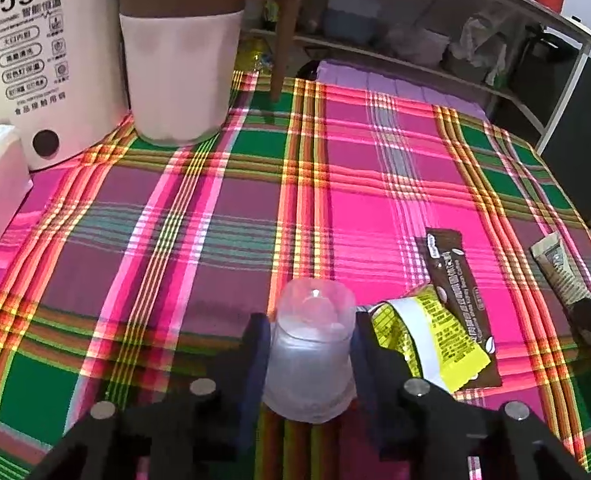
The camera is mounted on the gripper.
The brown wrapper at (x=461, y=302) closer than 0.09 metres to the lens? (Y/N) N
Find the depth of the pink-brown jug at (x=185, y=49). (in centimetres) It's roughly 17.0 centimetres from the lens.
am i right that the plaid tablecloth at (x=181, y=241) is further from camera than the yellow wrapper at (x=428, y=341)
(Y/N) Y
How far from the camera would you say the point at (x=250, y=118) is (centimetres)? Its depth is about 26.1 centimetres.
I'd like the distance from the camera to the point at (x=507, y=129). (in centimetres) Roughly 97.1 centimetres.
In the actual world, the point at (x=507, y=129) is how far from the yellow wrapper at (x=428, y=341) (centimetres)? My estimate is 117.5 centimetres.
